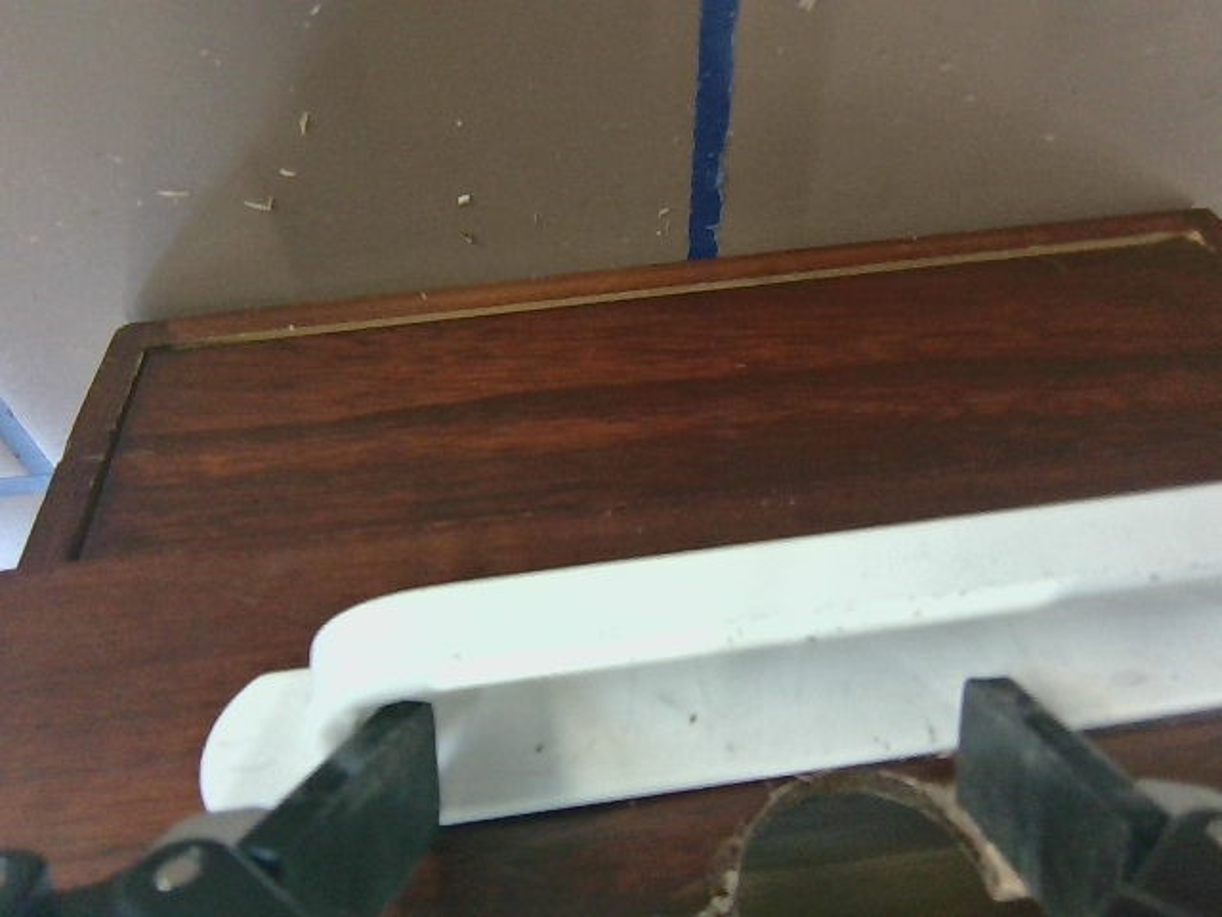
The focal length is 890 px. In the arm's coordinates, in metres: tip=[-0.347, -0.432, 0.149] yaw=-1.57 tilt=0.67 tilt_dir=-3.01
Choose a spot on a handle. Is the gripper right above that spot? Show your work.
Handle: pixel (764, 642)
Going straight down, the gripper lands at: (685, 640)
Gap right in the image ≈ 0.014 m
Gap up in the image ≈ 0.000 m
Image right, in the arm's axes = (cos(yaw), sin(yaw)) = (cos(-1.57), sin(-1.57)) = (0.001, -1.000)
Image up, in the arm's axes = (-sin(yaw), cos(yaw)) = (1.000, 0.001)
Move = gap right · image right + gap up · image up = 0.014 · (0.001, -1.000) + 0.000 · (1.000, 0.001) = (0.000, -0.014) m
Goal = tip + move = (-0.347, -0.432) + (0.000, -0.014) = (-0.347, -0.446) m
Length of the move = √(0.000² + (-0.014)²) = 0.014 m
Lined up (within 0.02 m)? 0.014 < 0.02, so yes
